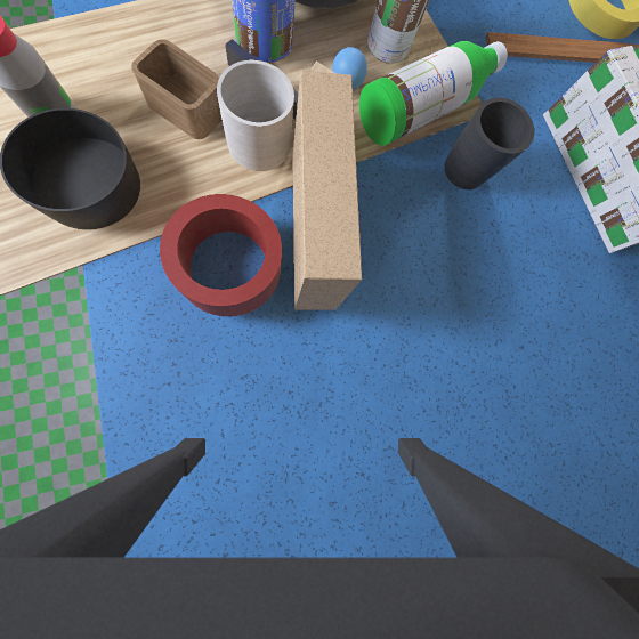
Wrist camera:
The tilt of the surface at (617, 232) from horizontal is 90°.
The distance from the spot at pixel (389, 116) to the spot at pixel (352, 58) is 8 centimetres.
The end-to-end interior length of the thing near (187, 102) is 7 centimetres.
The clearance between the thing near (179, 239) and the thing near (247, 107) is 6 centimetres.
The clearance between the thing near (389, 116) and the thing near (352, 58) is 2 centimetres.
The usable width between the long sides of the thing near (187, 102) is 4 centimetres.
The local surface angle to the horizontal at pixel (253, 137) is 90°.
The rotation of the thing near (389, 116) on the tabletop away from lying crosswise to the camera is 33°.
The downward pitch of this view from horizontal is 77°.
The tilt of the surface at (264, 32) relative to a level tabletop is 90°.
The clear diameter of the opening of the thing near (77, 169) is 10 centimetres.
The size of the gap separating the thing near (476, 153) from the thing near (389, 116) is 3 centimetres.
